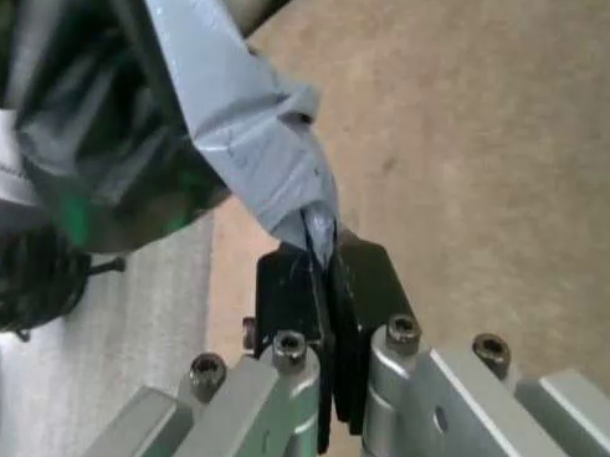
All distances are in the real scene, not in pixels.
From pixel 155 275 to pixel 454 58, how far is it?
650 millimetres

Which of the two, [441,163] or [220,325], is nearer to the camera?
[441,163]

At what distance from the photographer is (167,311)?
79.4 centimetres

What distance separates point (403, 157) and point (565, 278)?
0.211 metres

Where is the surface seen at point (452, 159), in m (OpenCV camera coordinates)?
(0.172, -0.061, 0.495)

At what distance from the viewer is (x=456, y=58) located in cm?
53.0

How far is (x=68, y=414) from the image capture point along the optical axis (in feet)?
3.161

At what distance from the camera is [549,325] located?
394 millimetres

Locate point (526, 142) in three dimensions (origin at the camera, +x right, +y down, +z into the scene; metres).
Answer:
(0.232, -0.068, 0.449)

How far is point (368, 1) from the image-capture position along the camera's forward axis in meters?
0.644

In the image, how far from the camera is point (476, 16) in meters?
0.528

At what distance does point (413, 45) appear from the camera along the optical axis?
1.894 ft

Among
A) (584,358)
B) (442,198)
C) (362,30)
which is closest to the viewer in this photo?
(584,358)

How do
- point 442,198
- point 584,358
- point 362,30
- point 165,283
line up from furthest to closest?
1. point 165,283
2. point 362,30
3. point 442,198
4. point 584,358

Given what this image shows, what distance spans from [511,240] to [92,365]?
3.054ft

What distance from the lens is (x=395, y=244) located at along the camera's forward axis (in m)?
0.513

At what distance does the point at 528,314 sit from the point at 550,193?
0.094 meters

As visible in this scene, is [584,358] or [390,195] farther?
[390,195]

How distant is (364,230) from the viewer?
54.4cm

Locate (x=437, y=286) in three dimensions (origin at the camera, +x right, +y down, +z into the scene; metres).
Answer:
(0.147, 0.049, 0.467)

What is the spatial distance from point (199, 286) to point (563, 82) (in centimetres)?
59.2

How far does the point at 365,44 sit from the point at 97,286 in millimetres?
817
